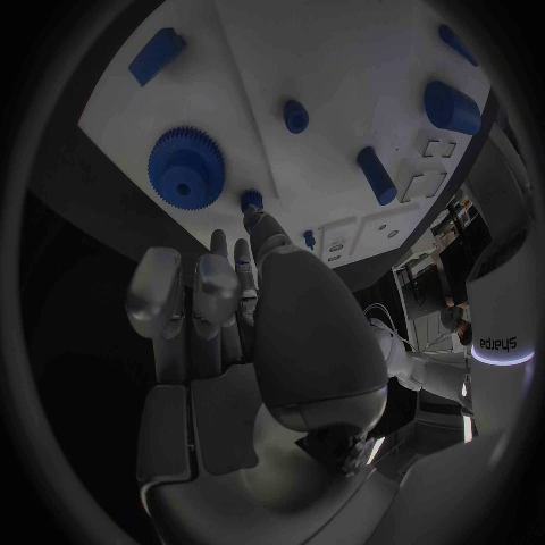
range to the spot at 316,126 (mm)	80
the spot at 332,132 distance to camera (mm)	83
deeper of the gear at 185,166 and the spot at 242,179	spot at 242,179
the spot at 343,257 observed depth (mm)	292
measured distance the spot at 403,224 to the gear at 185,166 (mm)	317
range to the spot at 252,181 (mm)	127
